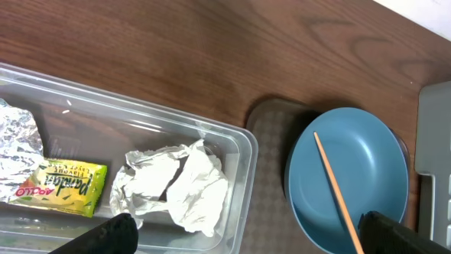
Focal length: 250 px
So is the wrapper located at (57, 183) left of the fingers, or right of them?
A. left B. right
A. left
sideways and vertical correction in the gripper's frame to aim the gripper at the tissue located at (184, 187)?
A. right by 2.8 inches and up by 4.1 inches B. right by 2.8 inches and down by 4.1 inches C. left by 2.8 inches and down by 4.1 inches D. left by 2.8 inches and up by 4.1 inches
C. left by 2.8 inches and down by 4.1 inches
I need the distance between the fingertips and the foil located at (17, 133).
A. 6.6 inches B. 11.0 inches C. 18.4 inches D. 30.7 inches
B. 11.0 inches
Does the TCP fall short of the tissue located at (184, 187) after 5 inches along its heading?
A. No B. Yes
B. Yes
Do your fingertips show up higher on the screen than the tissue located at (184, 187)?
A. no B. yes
A. no
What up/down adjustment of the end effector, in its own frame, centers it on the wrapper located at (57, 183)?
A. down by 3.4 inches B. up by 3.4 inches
A. down by 3.4 inches
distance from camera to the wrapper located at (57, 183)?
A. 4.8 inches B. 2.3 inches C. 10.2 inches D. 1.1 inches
C. 10.2 inches
